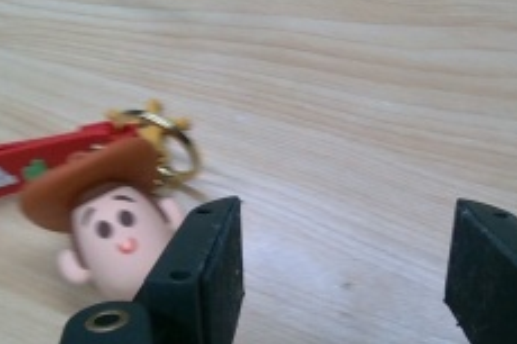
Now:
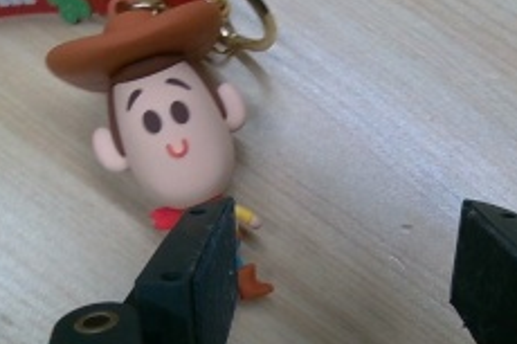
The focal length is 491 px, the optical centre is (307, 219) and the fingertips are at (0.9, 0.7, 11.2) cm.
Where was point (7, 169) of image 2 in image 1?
out of view
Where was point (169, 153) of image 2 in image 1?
[120, 250]
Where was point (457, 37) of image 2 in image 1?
[354, 137]
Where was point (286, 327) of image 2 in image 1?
out of view
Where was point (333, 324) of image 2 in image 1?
out of view
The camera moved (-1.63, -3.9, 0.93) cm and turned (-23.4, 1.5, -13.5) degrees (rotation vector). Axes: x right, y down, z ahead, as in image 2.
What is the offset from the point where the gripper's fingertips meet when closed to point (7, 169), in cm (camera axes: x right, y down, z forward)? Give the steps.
Match in image 1: out of view, so can't triangulate
Depth ≈ 12.5 cm
Right of the camera = (x − centre x) × depth ÷ focal length = (7 − 307) × 12.5 ÷ 491 = -7.6 cm
Down from the camera = (y − centre y) × depth ÷ focal length = (169 − 219) × 12.5 ÷ 491 = -1.3 cm
Offset = (right, down, depth) − fingertips = (-7.6, -1.3, 12.5) − (0.9, 0.7, 11.2) = (-8.5, -2.0, 1.3) cm
Would closing now pinch that exact spot? no
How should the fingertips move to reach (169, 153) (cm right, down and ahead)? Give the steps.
Match in image 1: (120, 250)
Lens distortion: small
Without the rotation = (120, 250) rotated by (23.4, -1.5, 13.5) degrees = (112, -9)
Disparity in y = -9 − 153 = -162 px
Pixels from centre = -9 − 219 = -228 px
Depth = (focal length × move down − pixels from centre × move ahead) ÷ disparity = (491 × (-3.9) − (-228) × 0.93) ÷ (-162) = (-1914.9 − (-212.04)) ÷ (-162) = -1702.86 ÷ (-162) = 10.5 cm
Right of the camera = (x − centre x) × depth ÷ focal length = (169 − 307) × 10.5 ÷ 491 = -3.0 cm
Down from the camera = (y − centre y) × depth ÷ focal length = (153 − 219) × 10.5 ÷ 491 = -1.4 cm
Offset = (right, down, depth) − fingertips = (-3.0, -1.4, 10.5) − (0.9, 0.7, 11.2) = (-3.9, -2.1, -0.7) cm
Would closing now pinch that exact spot? no
